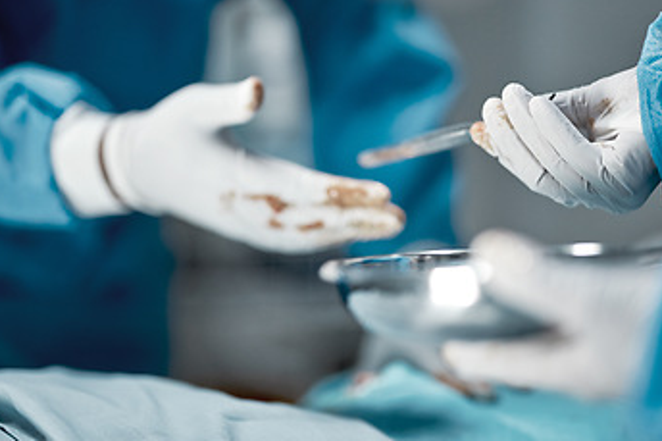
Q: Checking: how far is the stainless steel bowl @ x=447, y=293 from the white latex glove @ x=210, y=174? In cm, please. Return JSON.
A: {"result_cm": 19.2}
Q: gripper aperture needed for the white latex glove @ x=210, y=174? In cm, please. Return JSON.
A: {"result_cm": 9.7}
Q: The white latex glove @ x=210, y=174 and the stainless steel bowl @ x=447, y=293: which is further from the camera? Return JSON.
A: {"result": "white latex glove"}
